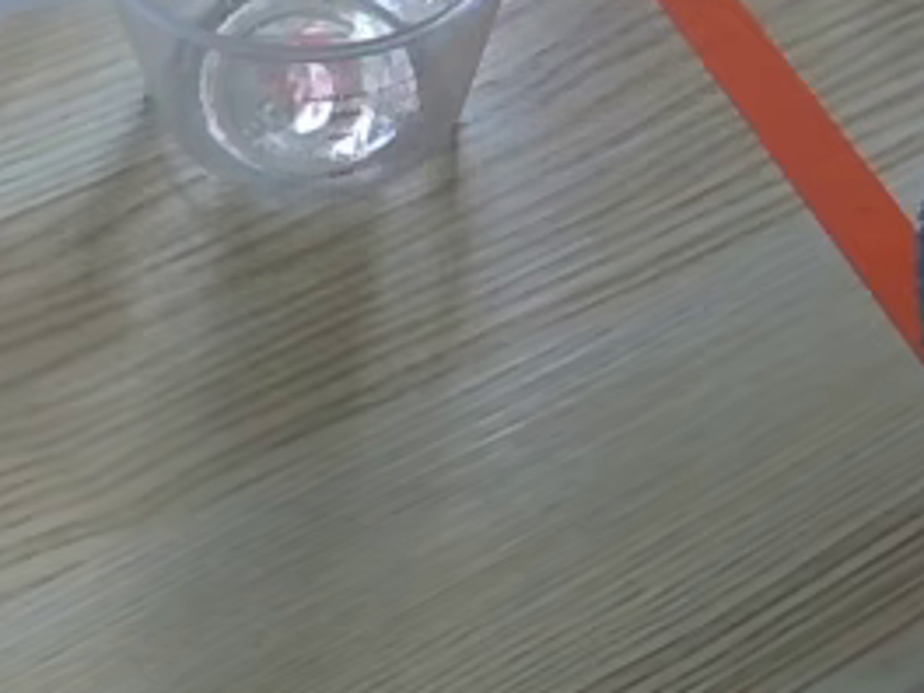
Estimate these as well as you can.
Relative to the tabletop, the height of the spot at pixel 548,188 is 0 millimeters.
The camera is 295 millimeters above the tabletop.
